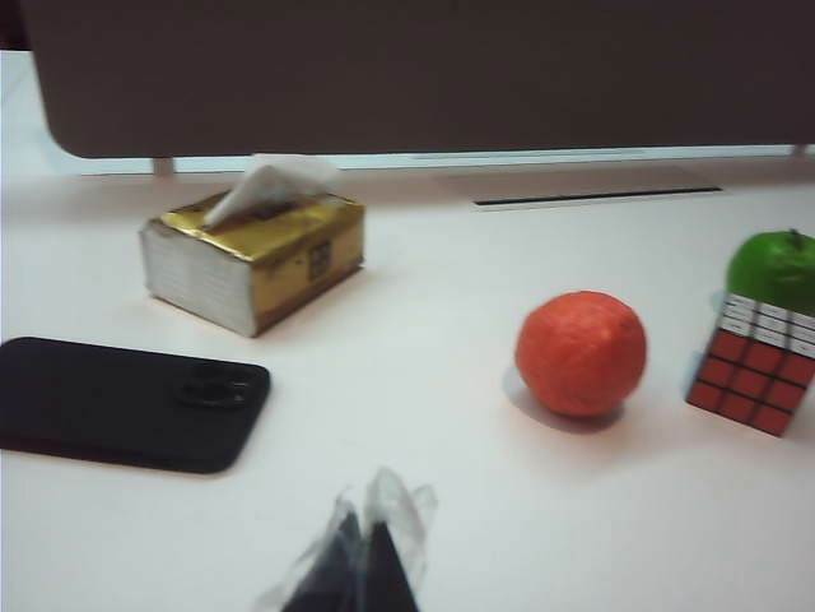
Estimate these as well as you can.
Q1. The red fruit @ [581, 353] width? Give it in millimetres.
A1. 72

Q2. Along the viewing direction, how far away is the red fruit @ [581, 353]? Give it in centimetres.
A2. 30.9

